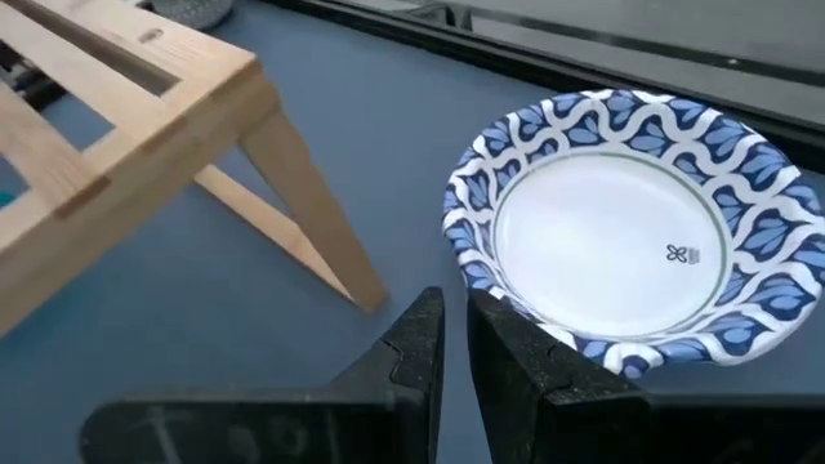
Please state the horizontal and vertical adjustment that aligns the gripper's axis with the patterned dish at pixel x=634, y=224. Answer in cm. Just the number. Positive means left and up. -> (-12, -3)
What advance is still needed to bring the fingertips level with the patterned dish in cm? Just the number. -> 15
